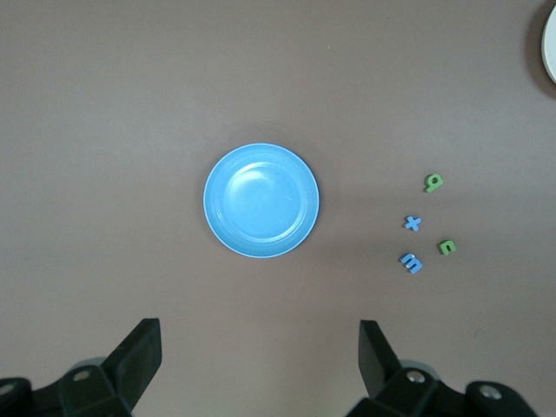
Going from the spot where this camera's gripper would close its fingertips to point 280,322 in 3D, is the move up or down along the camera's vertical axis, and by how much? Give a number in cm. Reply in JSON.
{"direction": "down", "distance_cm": 14.8}

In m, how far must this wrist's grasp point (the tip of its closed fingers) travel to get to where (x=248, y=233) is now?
0.448

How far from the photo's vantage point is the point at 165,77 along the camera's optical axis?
576mm

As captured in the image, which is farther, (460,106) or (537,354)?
(537,354)

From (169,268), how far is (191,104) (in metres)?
0.297

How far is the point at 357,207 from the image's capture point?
2.002 feet

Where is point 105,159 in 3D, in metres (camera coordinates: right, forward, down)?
(-0.311, 0.594, -0.094)

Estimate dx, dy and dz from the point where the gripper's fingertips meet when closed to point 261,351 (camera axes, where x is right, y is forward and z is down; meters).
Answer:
(-0.028, 0.484, 0.207)

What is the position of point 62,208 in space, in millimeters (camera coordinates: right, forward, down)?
(-396, 605, -8)

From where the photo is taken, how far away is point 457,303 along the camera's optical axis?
0.639 metres

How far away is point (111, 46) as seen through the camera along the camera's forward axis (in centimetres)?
56.7

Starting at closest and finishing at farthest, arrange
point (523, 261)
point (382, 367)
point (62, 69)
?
point (382, 367), point (62, 69), point (523, 261)

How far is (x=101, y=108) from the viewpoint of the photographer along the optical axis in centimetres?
58.1

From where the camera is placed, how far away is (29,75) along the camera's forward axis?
0.572 meters

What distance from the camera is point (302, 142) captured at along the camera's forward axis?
594mm

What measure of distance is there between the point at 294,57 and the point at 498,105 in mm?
369

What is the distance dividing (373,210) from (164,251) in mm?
389

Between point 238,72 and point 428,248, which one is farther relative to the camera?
point 428,248

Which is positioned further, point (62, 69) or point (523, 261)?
point (523, 261)

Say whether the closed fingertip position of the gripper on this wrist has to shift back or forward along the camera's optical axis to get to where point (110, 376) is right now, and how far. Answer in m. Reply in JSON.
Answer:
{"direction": "back", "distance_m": 0.052}

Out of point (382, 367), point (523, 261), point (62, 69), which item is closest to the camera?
point (382, 367)

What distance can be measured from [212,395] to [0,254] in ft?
1.569

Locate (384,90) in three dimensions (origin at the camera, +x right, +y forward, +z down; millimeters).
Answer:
(180, 583, -211)

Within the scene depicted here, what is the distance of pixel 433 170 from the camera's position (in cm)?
60.3

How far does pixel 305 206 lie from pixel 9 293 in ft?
1.888

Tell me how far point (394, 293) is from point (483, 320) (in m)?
0.185

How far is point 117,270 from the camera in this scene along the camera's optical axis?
2.045ft
